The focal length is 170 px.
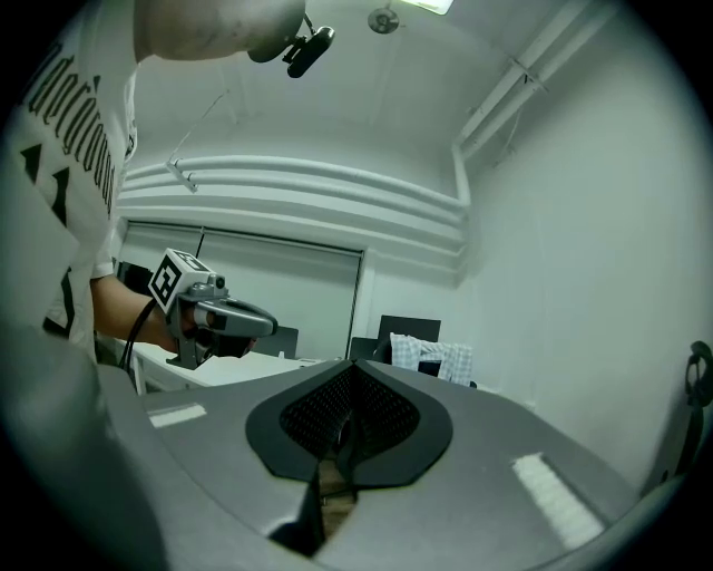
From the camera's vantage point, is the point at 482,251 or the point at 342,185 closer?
the point at 342,185

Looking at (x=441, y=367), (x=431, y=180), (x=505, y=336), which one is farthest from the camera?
(x=431, y=180)

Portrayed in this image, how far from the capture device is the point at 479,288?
144.3 centimetres

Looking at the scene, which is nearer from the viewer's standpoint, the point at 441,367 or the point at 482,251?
the point at 441,367

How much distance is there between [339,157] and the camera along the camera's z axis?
152.3cm

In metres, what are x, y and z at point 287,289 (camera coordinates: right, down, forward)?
(-0.665, 0.076, 1.531)

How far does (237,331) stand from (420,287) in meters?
1.586

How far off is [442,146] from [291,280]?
7.850ft

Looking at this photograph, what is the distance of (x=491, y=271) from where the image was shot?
132.5 cm

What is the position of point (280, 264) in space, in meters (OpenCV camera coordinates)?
(-0.754, -0.160, 1.545)

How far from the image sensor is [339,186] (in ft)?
3.628

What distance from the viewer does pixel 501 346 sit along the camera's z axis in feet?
3.529

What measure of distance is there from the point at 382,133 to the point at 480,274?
6.463 ft

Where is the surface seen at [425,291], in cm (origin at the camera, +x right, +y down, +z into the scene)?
(64.8, 10.0, 156.9)

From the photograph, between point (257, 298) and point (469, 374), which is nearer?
point (469, 374)

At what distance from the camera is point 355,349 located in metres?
1.285

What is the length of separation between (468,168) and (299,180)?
1935mm

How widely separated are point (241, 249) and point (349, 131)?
70.75 inches

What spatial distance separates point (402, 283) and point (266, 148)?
2.040m

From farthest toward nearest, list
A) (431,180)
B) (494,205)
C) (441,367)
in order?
(431,180) > (494,205) > (441,367)

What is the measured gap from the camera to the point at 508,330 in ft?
3.453

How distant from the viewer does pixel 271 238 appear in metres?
1.529

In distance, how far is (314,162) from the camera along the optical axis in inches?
35.91
